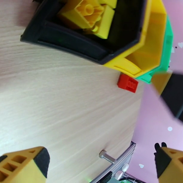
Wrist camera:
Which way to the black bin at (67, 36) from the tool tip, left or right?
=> left
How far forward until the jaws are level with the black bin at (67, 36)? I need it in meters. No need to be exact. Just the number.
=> 0.07
